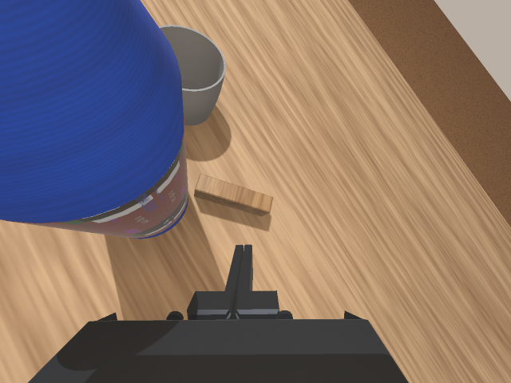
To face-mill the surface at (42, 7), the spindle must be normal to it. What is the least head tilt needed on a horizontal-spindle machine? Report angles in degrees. 28
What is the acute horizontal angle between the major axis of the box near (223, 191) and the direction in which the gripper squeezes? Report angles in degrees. 14
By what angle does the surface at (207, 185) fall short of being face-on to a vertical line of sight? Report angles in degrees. 0
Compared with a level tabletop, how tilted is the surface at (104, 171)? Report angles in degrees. 62
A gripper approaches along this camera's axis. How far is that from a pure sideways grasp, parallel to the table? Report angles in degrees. 66
